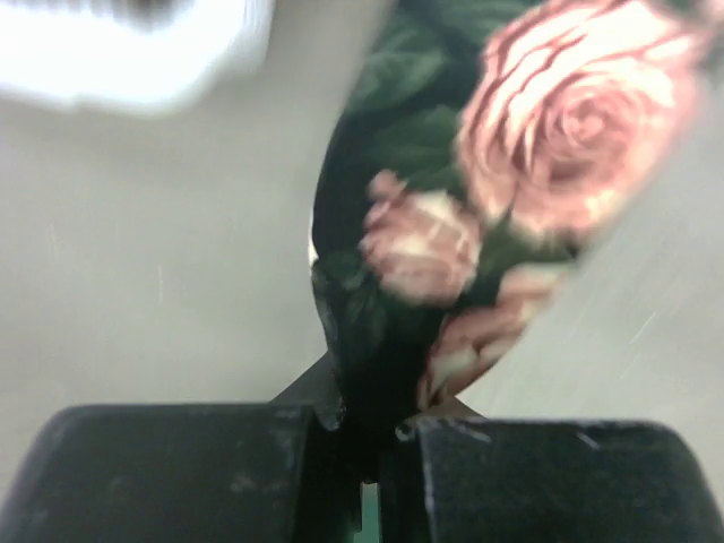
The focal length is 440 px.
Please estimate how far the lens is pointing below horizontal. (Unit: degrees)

73°

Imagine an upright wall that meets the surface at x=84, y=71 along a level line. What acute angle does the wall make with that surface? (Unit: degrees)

90°

